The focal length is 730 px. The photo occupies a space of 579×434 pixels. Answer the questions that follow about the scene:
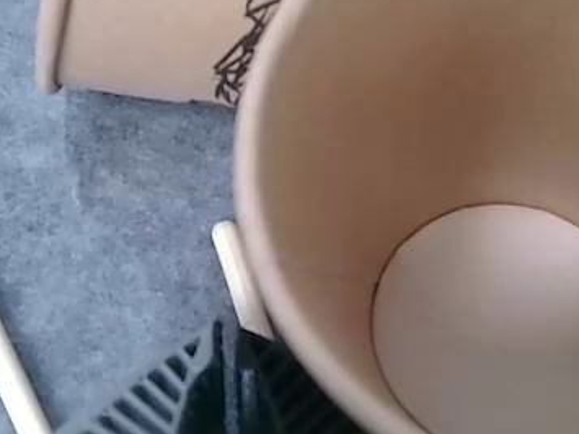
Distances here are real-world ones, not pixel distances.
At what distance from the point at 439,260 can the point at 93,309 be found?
0.070 metres

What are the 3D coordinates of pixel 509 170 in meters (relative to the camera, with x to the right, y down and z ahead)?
(0.041, -0.009, 0.138)

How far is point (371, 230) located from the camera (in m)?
0.127

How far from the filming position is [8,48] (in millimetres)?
160

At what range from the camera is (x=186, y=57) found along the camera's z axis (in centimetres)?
11.5

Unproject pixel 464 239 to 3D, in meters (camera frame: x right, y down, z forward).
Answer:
(0.035, 0.004, 0.147)

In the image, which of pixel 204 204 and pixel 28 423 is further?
pixel 204 204

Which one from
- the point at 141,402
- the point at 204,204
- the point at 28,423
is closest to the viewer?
the point at 141,402

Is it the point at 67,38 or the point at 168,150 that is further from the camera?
the point at 168,150

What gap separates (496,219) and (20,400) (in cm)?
9.8

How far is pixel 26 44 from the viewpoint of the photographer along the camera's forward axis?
16.1 cm

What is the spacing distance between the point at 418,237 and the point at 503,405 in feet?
0.116

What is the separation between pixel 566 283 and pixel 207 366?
0.073 meters

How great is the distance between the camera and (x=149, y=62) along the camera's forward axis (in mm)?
115

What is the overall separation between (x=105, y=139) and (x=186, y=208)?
23mm

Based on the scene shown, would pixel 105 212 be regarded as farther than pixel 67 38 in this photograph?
Yes

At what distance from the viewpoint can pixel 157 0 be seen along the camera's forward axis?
106 mm

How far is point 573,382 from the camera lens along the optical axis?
139mm

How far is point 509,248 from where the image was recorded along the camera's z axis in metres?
0.146

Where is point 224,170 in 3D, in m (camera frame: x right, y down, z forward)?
(-0.014, -0.010, 0.161)

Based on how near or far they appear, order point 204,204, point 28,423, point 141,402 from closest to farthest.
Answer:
point 141,402, point 28,423, point 204,204

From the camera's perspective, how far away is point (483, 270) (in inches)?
5.73

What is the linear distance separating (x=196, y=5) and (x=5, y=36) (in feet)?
0.235
